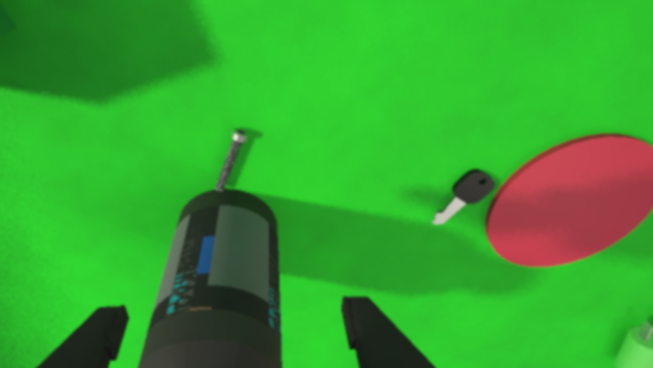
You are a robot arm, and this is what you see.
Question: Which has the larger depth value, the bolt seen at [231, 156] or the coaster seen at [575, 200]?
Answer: The coaster is farther.

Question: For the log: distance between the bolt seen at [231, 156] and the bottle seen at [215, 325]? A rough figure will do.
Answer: Close to 84 millimetres.

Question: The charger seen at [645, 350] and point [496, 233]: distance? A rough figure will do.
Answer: About 171 millimetres.

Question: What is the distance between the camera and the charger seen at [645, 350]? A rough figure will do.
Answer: The depth is 313 millimetres.

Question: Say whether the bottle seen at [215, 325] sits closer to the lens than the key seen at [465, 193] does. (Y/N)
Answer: Y

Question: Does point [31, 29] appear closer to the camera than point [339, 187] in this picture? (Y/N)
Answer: Y

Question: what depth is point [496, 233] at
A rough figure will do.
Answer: About 248 millimetres.

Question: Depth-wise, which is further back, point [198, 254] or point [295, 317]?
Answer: Point [295, 317], by depth.

